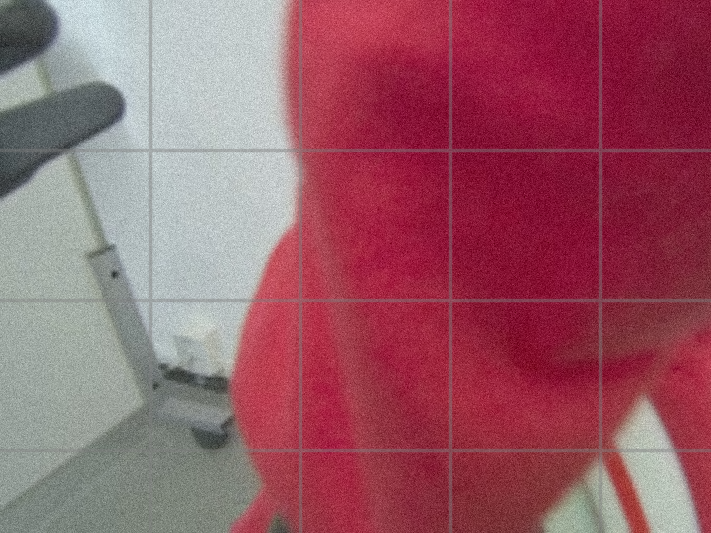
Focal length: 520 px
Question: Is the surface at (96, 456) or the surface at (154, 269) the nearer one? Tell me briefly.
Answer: The surface at (96, 456), it seems.

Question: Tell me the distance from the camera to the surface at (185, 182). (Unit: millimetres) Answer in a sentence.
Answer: I'd estimate 931 mm.

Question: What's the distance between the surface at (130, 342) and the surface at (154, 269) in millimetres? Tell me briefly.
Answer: ~197 mm

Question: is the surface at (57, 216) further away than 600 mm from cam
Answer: yep

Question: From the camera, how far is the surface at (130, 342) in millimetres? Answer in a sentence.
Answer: I'd say 936 mm.

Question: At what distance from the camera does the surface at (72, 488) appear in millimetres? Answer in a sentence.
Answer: It's 888 mm away.

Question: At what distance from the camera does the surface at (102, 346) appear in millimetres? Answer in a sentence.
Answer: I'd say 910 mm.

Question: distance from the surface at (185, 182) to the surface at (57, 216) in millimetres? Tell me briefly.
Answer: roughly 200 mm

